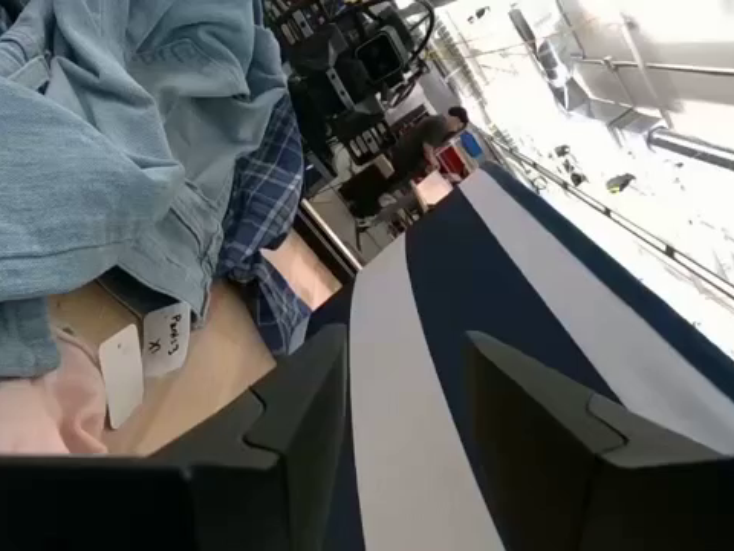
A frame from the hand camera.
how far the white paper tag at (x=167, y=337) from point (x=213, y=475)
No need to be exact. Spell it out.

twelve inches

